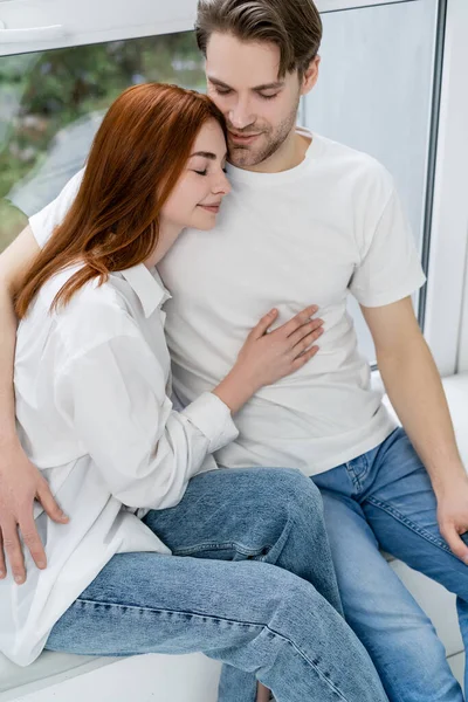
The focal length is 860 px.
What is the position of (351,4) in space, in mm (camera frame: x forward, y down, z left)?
(1646, -663, -225)

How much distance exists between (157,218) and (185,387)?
330 millimetres

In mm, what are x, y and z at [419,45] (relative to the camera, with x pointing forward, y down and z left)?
(1812, -644, -390)

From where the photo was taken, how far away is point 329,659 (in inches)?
44.9

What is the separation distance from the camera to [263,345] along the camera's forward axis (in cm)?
138

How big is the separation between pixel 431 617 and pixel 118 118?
1.07m

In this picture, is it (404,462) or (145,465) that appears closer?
(145,465)

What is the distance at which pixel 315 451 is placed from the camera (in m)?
1.45

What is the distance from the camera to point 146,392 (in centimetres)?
120

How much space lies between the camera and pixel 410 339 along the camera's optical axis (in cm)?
147

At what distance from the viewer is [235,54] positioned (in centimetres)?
123

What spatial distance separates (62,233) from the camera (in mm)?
1283

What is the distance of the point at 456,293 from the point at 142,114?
1.05 metres

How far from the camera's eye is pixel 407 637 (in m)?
1.25

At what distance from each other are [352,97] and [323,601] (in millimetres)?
1128

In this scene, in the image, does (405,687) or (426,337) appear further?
(426,337)

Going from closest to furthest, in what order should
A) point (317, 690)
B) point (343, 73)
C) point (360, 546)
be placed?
point (317, 690)
point (360, 546)
point (343, 73)

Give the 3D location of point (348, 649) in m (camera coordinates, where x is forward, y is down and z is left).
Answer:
(1.16, 0.40, -0.15)

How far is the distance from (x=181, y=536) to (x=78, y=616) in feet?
0.66

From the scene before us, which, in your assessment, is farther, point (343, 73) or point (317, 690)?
point (343, 73)

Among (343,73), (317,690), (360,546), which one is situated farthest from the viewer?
(343,73)

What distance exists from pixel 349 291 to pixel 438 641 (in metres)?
0.59

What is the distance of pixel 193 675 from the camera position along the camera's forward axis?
1408 mm
